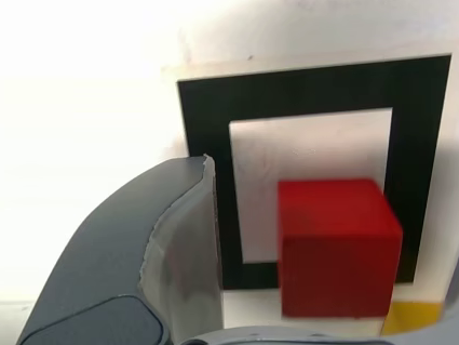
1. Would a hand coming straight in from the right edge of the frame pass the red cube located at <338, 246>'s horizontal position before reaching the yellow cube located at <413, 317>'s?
No
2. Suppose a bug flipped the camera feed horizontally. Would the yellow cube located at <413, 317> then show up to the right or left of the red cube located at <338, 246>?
Left
